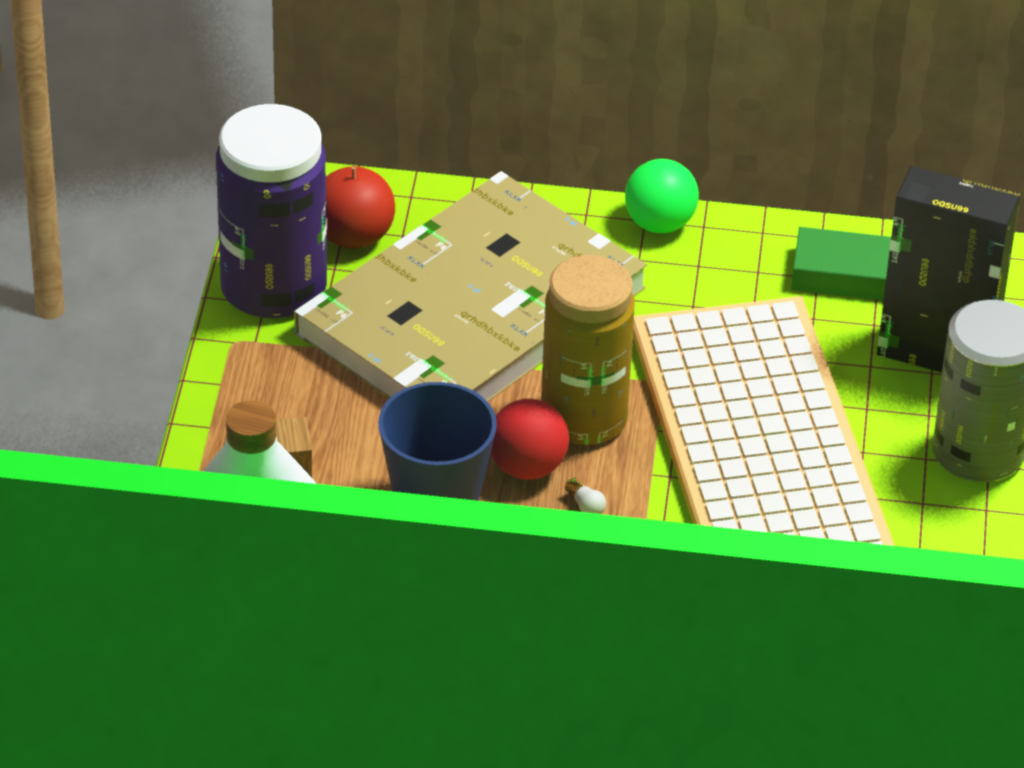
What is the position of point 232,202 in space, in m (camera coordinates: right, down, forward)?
(-0.200, -0.130, 2.783)

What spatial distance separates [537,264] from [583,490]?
22.8 cm

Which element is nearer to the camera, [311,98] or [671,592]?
[671,592]

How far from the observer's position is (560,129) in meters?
3.200

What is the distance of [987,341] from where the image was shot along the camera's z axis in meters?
2.679

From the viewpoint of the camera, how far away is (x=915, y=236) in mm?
2754

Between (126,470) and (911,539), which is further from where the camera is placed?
(911,539)

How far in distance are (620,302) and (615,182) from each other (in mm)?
563

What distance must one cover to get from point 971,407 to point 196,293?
1303mm

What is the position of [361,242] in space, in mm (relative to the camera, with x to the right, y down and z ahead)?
(-112, -105, 2889)

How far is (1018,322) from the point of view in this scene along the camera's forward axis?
2.694 meters

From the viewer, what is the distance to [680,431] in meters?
2.762

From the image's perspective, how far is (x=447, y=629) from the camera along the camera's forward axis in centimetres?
208.8

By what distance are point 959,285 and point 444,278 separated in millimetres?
378

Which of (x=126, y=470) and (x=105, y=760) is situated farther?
(x=105, y=760)

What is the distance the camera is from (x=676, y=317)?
284.3 centimetres

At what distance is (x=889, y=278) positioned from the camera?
9.150ft
